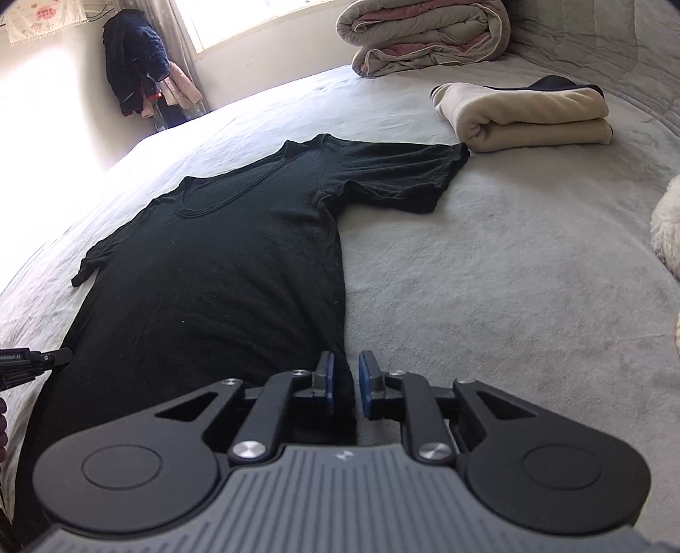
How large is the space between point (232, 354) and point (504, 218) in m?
0.213

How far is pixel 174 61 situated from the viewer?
186.4 centimetres

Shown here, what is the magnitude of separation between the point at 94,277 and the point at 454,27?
1034 millimetres

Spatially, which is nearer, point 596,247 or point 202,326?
point 596,247

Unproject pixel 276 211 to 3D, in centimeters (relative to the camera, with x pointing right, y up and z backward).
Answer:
(-6.7, 7.1, -30.9)

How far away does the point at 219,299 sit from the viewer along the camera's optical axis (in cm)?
23.2

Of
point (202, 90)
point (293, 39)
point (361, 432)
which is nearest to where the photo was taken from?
point (361, 432)

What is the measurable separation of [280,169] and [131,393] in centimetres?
31.9

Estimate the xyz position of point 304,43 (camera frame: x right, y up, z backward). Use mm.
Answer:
(-290, 1817, -1890)

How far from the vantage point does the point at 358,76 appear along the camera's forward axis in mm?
859

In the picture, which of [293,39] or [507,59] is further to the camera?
[293,39]

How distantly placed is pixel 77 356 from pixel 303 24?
2538 millimetres

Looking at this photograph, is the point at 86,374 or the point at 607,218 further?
the point at 86,374

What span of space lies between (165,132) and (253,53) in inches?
45.67

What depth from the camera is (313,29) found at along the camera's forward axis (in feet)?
5.931

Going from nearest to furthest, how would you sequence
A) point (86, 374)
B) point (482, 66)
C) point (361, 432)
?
point (361, 432) → point (86, 374) → point (482, 66)

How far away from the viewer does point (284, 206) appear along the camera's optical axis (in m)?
0.311

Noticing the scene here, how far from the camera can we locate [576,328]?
0.132 metres

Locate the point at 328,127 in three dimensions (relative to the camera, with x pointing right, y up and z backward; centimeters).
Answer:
(-2.3, 25.6, -48.2)

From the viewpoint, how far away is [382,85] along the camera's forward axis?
2.128 feet

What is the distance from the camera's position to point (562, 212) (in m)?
0.194

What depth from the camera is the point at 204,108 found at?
2226 millimetres

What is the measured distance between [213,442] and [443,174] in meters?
0.279
